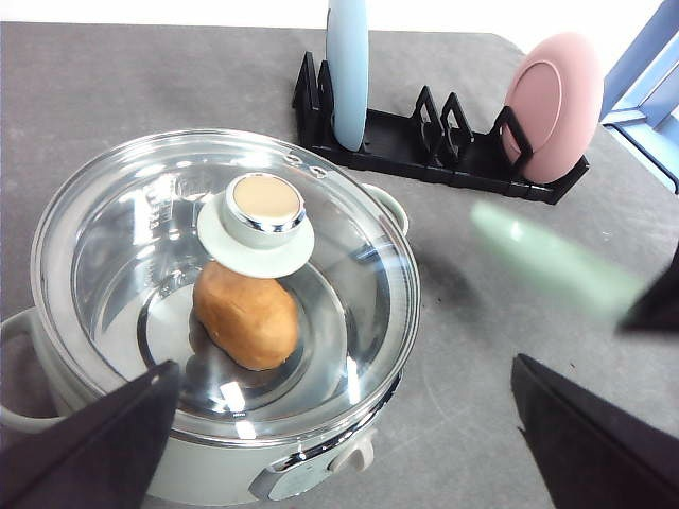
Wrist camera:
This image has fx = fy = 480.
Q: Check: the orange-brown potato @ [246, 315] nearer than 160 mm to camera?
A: No.
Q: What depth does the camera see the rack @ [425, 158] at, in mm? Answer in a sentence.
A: The rack @ [425, 158] appears at a camera distance of 680 mm.
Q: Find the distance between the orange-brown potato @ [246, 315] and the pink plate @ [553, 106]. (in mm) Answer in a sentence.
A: The pink plate @ [553, 106] lies at a distance from the orange-brown potato @ [246, 315] of about 498 mm.
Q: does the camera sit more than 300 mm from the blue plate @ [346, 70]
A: Yes.
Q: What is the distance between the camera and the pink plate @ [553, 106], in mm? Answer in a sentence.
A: The camera sees the pink plate @ [553, 106] at a depth of 624 mm.
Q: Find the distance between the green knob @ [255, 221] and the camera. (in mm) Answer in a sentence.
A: From the lens, the green knob @ [255, 221] is about 267 mm away.
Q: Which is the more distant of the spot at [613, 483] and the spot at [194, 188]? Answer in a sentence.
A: Comparing the spot at [613, 483] with the spot at [194, 188], the object at greater depth is the spot at [194, 188].
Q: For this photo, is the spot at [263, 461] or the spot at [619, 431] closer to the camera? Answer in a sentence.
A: The spot at [263, 461] and the spot at [619, 431] differ in depth, and the closer of them is the spot at [619, 431].
